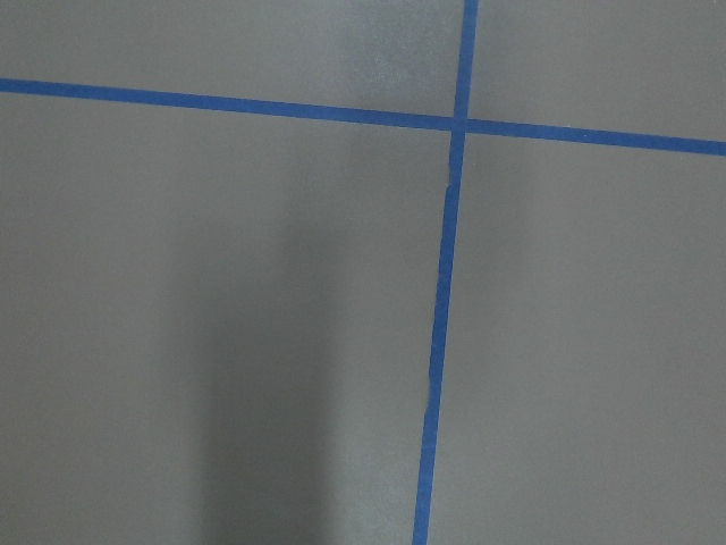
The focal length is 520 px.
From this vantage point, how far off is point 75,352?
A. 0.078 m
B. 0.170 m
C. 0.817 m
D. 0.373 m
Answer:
D. 0.373 m
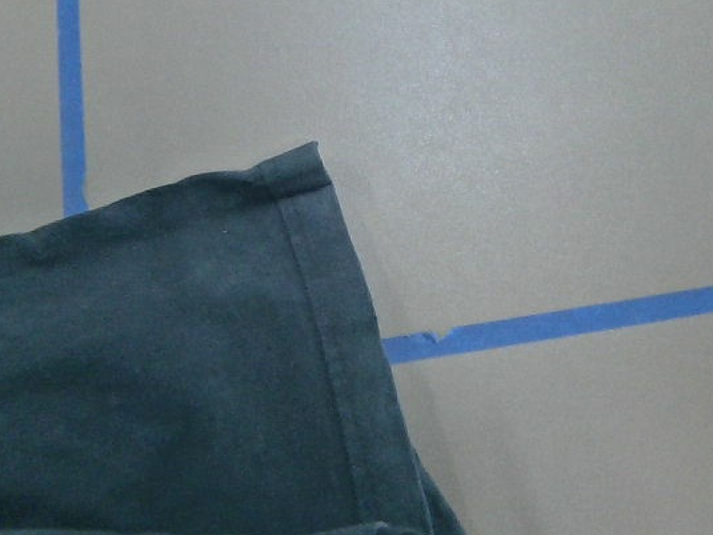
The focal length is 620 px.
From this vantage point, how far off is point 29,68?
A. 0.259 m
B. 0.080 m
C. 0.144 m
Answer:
A. 0.259 m
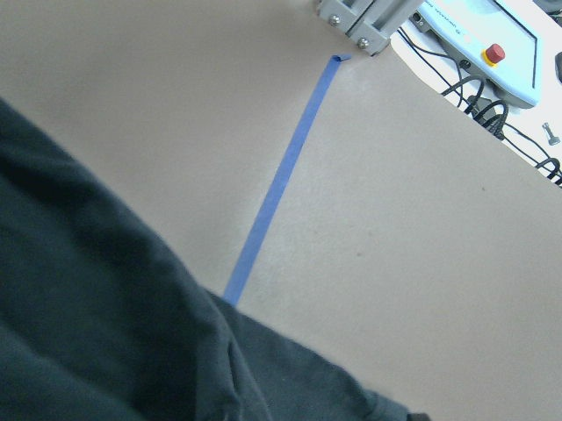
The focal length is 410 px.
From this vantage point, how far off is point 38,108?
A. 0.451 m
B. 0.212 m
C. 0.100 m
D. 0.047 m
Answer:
B. 0.212 m
